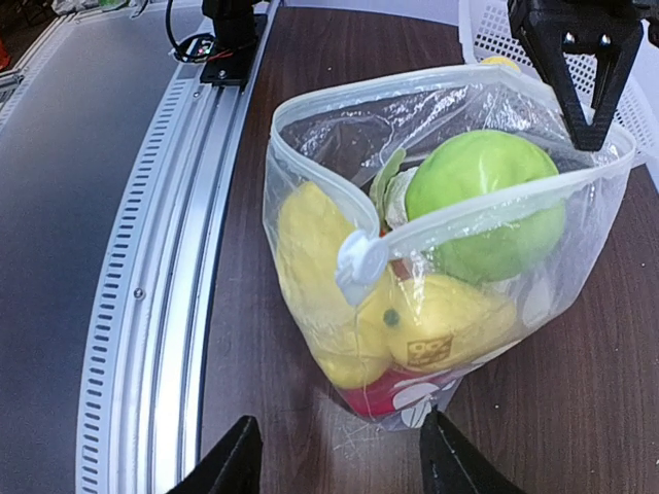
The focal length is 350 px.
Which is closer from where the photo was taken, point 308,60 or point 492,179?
point 492,179

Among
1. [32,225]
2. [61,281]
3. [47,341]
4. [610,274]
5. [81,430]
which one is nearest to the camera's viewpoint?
[81,430]

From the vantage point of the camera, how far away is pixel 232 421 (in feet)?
0.884

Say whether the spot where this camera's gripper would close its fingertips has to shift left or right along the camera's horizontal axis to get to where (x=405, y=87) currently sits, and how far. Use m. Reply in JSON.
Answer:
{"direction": "right", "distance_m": 0.040}

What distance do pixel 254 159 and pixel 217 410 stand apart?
268mm

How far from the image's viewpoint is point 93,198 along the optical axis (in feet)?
1.138

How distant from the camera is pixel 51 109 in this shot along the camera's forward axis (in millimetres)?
408

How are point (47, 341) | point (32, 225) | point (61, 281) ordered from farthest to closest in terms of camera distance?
point (32, 225)
point (61, 281)
point (47, 341)

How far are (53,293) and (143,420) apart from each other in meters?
0.176

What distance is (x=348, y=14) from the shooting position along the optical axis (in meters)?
0.544

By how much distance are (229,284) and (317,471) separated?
190mm

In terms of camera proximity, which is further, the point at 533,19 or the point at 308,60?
the point at 308,60

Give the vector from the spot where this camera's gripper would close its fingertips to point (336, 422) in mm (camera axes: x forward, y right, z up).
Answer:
(185, 0, -100)

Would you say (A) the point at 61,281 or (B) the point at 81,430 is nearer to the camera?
(B) the point at 81,430

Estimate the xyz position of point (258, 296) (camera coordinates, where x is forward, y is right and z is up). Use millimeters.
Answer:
(319, -70, -49)

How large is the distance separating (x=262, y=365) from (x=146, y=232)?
18.6cm

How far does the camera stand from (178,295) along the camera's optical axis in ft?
1.019

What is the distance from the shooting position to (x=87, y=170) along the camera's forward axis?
0.363m

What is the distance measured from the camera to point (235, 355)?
0.964ft

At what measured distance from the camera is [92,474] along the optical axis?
225 mm

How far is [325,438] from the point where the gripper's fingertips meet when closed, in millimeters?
211

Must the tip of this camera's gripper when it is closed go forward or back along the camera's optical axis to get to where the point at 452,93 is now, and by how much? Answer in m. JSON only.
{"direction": "forward", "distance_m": 0.102}

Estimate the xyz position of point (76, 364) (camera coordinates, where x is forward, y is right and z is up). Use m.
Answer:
(0.269, -0.257, -0.120)

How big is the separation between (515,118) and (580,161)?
4.8 cm

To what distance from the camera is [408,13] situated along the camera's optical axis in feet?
1.903

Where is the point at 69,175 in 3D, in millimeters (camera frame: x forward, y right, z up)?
(358, -345, 90)

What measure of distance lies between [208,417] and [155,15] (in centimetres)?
69.6
